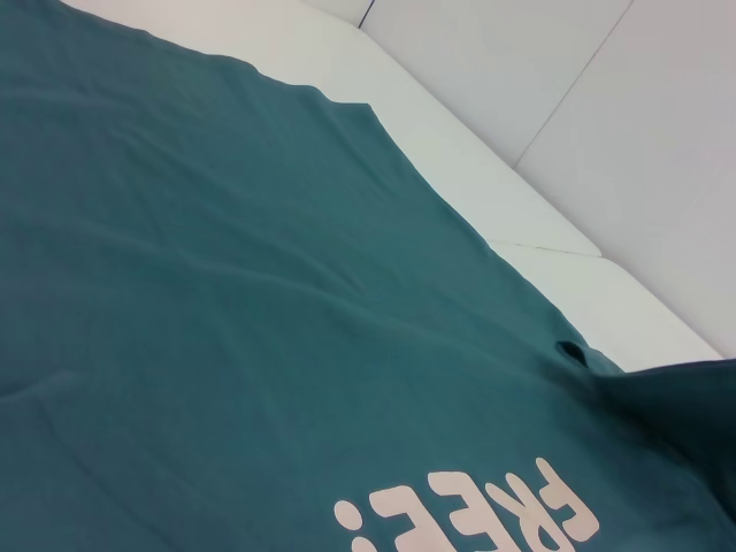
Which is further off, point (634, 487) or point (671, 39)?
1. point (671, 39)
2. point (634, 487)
1
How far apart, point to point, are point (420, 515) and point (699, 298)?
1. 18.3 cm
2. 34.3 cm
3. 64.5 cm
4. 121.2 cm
3
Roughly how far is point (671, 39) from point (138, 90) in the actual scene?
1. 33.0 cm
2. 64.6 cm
2
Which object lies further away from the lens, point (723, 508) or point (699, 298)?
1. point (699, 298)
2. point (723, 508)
1
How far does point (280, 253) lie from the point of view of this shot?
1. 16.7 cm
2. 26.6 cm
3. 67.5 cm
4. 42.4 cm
4
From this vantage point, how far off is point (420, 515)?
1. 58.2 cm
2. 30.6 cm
2
